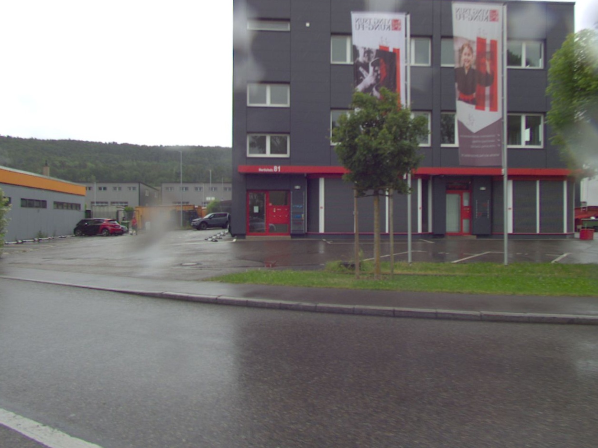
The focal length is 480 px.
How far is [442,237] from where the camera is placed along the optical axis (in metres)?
24.9

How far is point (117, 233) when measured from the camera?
39786mm

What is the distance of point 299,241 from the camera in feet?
77.9

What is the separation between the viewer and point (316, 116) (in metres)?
24.0

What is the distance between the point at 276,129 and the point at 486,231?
11944mm

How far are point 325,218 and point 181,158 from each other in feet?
102

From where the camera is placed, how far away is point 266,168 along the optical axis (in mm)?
22857

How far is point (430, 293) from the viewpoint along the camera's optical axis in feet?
26.3

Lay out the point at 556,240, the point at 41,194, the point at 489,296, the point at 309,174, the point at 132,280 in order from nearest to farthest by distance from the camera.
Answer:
the point at 489,296
the point at 132,280
the point at 309,174
the point at 556,240
the point at 41,194

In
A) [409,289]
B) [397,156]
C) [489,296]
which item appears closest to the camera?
[489,296]

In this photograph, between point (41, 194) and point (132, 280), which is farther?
point (41, 194)

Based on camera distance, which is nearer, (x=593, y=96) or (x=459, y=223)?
(x=593, y=96)

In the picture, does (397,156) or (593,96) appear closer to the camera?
(397,156)

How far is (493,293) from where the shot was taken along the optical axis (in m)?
7.97

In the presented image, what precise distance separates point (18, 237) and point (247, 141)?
19.0 metres

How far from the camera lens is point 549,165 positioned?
2497 cm

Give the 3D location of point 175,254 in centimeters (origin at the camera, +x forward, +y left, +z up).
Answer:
(1810, 471, -114)

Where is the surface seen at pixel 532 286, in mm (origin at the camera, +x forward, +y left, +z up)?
(8910, -4300, -1121)

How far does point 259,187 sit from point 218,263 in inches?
369

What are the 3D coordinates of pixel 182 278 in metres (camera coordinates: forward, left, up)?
(11.01, 2.69, -1.23)

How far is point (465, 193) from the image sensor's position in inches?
981

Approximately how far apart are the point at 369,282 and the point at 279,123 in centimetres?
1570

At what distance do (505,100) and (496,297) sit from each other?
22.0 ft
